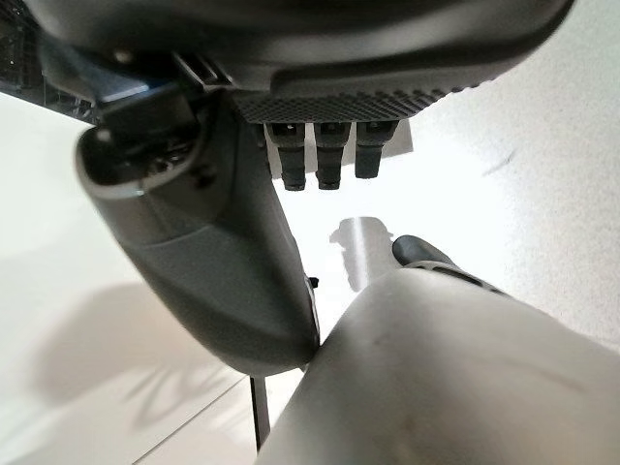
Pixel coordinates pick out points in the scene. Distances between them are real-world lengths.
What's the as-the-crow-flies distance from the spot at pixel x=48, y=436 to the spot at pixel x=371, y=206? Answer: About 55.7 centimeters apart.
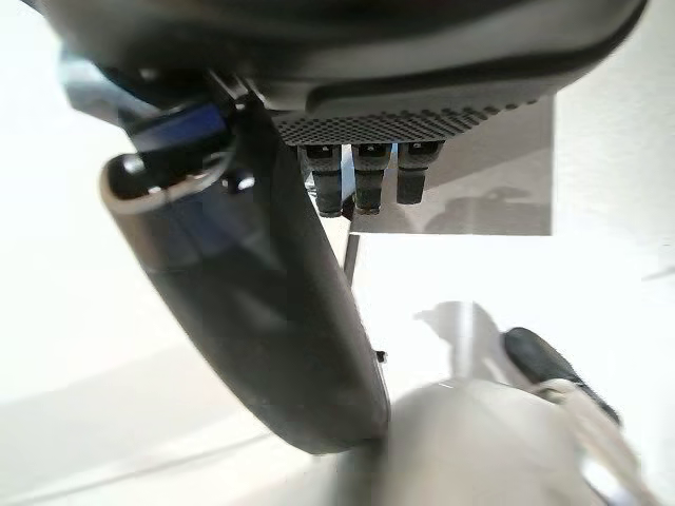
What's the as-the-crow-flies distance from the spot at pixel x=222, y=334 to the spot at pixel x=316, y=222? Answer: About 3.3 centimeters apart.
